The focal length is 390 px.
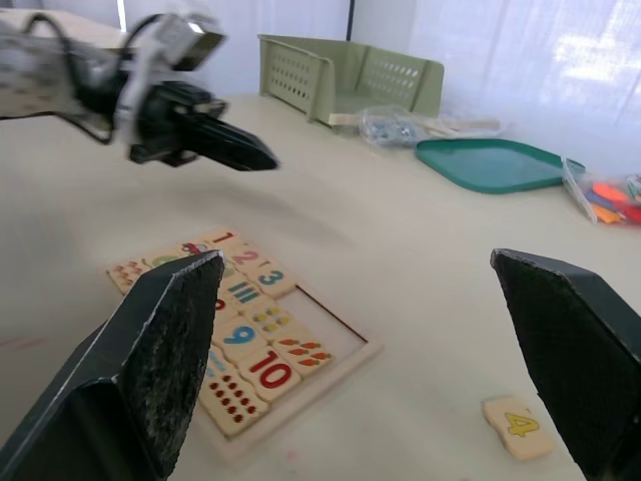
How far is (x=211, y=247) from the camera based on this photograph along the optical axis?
34.8 centimetres

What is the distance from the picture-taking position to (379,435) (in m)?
0.215

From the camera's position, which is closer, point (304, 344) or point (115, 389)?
point (115, 389)

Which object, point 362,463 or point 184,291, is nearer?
point 184,291

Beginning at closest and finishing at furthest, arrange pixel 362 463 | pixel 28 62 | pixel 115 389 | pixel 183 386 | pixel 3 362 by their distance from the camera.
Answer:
pixel 115 389, pixel 183 386, pixel 362 463, pixel 3 362, pixel 28 62

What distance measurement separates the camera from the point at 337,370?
250 mm

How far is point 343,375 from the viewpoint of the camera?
247 mm

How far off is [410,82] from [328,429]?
74.3cm

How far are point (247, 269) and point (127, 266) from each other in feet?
0.323

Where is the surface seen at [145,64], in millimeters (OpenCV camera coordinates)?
(-130, -130, 289)

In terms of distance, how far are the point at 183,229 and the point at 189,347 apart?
0.315m

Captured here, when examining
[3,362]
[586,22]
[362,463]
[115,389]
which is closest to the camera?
[115,389]

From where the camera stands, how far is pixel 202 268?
89 mm

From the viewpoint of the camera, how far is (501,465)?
20.5 cm

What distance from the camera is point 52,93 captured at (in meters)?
0.294

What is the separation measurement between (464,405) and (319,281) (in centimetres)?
14.3

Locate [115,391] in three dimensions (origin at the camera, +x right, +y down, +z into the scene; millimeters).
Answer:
(-29, 22, 55)

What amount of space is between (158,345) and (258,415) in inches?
6.73

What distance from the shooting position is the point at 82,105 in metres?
0.310

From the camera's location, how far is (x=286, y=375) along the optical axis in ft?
0.787

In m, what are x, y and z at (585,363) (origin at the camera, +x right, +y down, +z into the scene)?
(0.047, 0.022, 0.067)

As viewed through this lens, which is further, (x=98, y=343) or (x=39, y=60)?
(x=39, y=60)

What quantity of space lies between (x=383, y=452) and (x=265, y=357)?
90 millimetres
